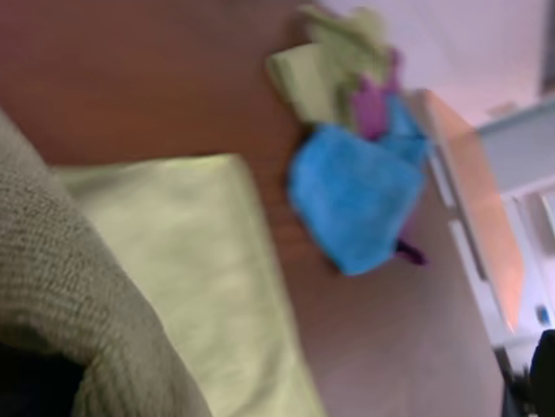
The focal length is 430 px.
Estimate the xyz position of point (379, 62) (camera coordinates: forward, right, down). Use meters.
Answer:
(0.568, 0.141, -0.202)

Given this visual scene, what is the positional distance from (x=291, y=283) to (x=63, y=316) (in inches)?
10.88

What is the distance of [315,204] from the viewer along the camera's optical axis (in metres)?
0.41

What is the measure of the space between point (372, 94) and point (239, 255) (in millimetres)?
333

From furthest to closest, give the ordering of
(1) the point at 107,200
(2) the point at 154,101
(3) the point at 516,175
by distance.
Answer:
(3) the point at 516,175 → (2) the point at 154,101 → (1) the point at 107,200

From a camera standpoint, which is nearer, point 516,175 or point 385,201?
point 385,201

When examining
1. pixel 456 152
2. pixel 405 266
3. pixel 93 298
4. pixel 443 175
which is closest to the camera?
pixel 93 298

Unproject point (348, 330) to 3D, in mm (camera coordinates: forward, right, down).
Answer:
(405, 69, 117)

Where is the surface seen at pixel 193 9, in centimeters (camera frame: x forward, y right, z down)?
(35.8, -6.8, -16.4)

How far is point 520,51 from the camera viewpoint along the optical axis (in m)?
1.25

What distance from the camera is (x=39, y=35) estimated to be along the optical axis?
0.761ft

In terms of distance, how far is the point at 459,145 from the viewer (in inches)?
62.41

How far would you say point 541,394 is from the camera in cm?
8.5

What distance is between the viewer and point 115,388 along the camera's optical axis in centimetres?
8.8

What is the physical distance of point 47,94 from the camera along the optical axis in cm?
22.5

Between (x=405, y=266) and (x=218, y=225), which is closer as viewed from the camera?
(x=218, y=225)

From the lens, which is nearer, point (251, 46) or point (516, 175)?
point (251, 46)

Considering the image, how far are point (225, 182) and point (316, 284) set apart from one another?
0.13 m

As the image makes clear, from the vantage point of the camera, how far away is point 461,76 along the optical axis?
1350 millimetres

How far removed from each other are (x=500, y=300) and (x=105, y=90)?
139.4 centimetres

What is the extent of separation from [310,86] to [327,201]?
142 millimetres

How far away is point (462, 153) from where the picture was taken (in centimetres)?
159.0
